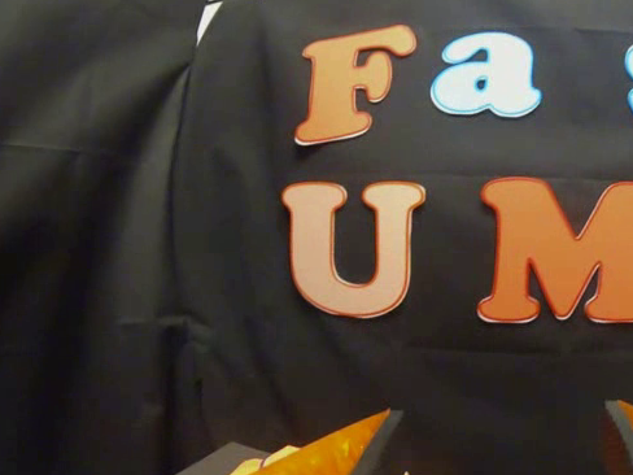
Guess how far the surface at (x=367, y=95) is from the lens.
Options: 197.0 cm | 19.1 cm | 90.6 cm | 41.6 cm
Answer: 90.6 cm
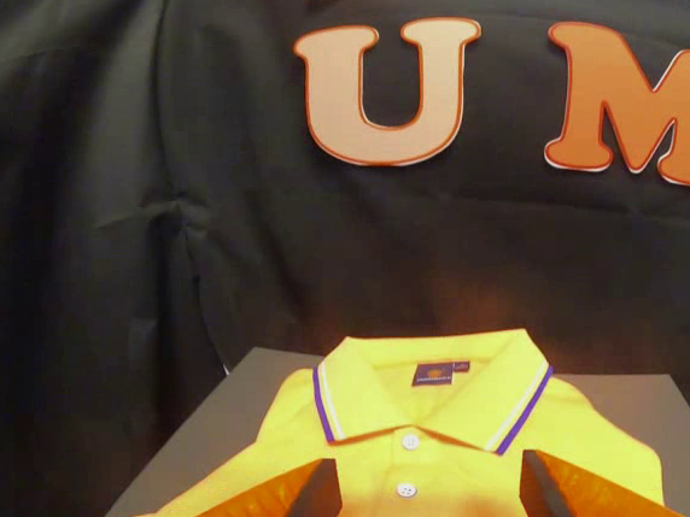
Guess how far the surface at (x=500, y=304) is from the lens.
Options: 195.6 cm | 98.4 cm | 69.8 cm | 138.7 cm
Answer: 69.8 cm
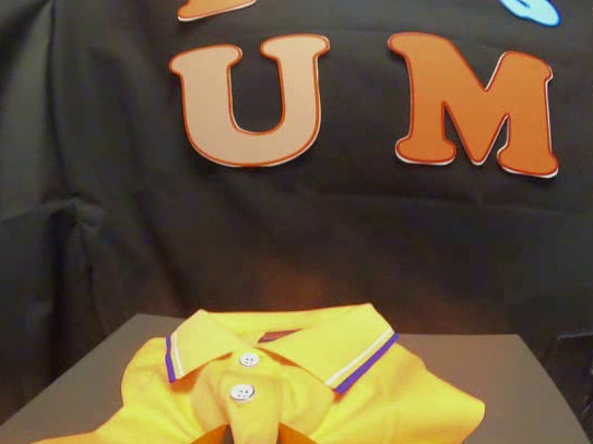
Guess how far the surface at (x=56, y=182) is from the lens.
Options: 118.2 cm | 66.8 cm | 37.7 cm | 209.2 cm
Answer: 66.8 cm
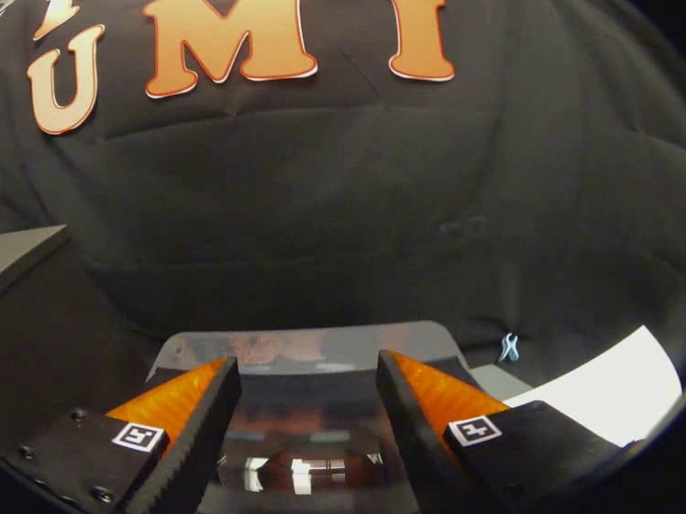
Guess how far the surface at (x=382, y=28) is from the lens.
Options: 46.1 cm | 21.6 cm | 98.4 cm
Answer: 46.1 cm
